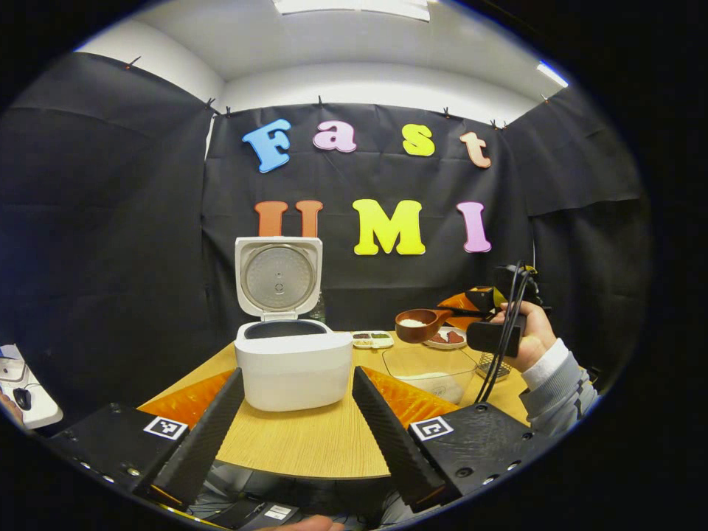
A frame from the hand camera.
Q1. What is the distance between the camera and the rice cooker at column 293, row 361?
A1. approximately 13.5 inches

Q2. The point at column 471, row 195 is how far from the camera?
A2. approximately 40.5 inches

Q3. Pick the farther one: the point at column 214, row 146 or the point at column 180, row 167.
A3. the point at column 214, row 146

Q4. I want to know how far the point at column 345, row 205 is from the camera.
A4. approximately 39.8 inches

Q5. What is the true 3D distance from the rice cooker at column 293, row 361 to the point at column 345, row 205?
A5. approximately 32.4 inches

